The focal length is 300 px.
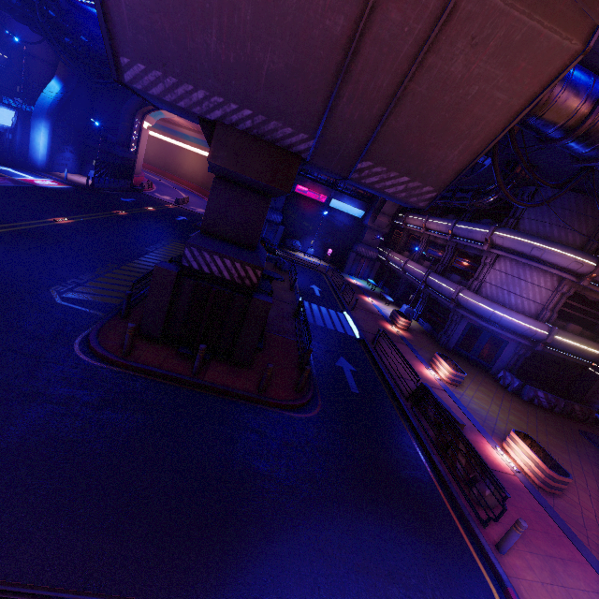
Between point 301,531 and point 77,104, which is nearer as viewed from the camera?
point 301,531

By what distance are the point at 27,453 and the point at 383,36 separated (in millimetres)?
11299

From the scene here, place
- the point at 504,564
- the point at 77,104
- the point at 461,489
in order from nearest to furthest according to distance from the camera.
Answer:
the point at 504,564 → the point at 461,489 → the point at 77,104

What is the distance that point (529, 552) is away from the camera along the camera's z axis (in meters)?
7.99

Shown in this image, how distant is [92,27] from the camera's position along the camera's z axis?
22.2 meters

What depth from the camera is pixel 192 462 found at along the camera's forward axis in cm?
706

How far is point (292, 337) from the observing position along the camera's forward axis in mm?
14914

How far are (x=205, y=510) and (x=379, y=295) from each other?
29.2 m

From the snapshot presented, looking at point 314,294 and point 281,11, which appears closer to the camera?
point 281,11

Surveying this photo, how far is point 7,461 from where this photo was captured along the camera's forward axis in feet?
18.7

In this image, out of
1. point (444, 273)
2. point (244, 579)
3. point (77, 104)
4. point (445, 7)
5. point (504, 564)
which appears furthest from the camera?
point (77, 104)

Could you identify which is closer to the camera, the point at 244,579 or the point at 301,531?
the point at 244,579

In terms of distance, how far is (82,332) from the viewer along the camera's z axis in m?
9.87

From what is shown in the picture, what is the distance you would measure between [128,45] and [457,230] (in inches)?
958

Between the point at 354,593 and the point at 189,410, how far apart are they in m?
5.58

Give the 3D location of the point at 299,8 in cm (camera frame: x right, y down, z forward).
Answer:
(1, -610, 629)

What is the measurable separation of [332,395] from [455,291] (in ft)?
50.2

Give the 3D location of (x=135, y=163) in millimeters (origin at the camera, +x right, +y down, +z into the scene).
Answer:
(-21286, -17648, 38812)

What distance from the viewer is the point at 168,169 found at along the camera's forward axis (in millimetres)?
69562

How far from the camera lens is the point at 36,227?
16359 millimetres

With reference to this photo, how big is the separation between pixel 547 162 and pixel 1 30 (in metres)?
47.2

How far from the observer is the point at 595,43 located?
24.7 feet

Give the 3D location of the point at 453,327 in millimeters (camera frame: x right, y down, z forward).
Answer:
(11647, 2089, 22656)
